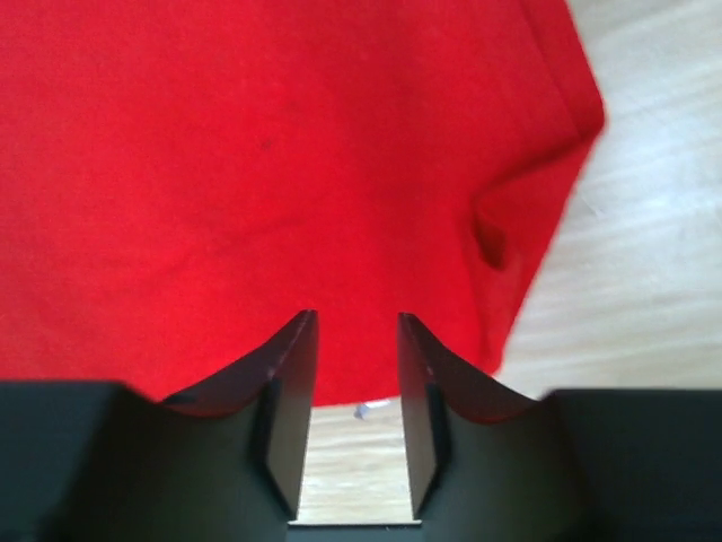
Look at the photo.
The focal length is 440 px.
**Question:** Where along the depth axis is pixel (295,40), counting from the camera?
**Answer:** 0.201 m

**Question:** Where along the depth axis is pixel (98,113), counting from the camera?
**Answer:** 0.242 m

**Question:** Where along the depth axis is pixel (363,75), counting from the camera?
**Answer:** 0.199 m

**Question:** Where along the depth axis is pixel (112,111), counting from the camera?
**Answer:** 0.240 m

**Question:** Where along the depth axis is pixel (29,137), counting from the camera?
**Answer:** 0.262 m

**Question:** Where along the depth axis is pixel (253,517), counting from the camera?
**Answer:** 0.071 m

